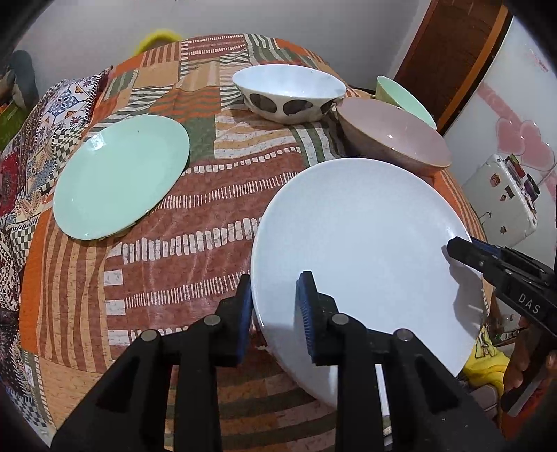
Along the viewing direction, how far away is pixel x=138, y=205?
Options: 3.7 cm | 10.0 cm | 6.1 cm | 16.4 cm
16.4 cm

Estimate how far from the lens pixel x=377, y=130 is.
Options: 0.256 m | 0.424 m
0.256 m

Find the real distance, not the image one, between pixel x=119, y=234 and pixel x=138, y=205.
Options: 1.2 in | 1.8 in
1.2 in

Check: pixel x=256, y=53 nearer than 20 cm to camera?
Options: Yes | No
No

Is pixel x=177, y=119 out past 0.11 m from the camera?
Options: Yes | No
Yes

